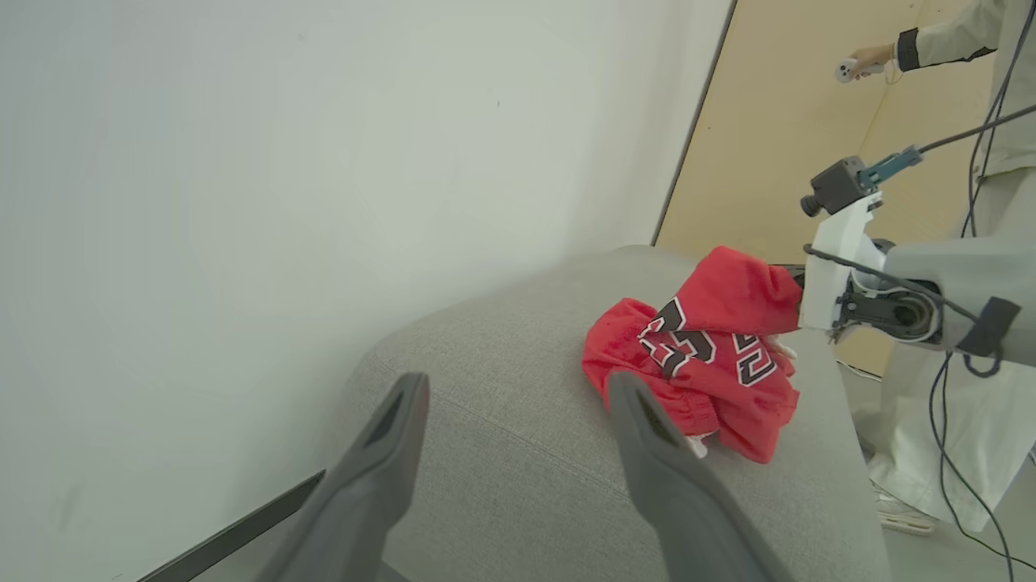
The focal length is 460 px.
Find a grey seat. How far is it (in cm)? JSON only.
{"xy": [522, 540], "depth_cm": 37.9}
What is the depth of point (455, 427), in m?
0.410
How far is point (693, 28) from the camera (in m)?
1.289
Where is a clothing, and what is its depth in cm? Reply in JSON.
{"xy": [708, 361], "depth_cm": 35.7}
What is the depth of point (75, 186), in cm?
30.7
